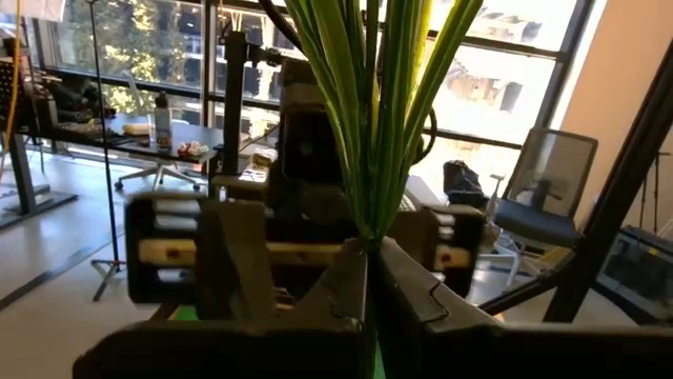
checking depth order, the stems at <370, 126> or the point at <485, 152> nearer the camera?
The stems at <370, 126>
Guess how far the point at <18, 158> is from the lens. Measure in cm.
Approximately 238.4 centimeters
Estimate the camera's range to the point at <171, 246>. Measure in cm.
Approximately 15.9 centimeters
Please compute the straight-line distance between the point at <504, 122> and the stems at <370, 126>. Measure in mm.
Approximately 3836 millimeters
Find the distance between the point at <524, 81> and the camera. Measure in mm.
Approximately 3338 millimeters
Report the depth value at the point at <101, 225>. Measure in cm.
Approximately 259.8 centimeters
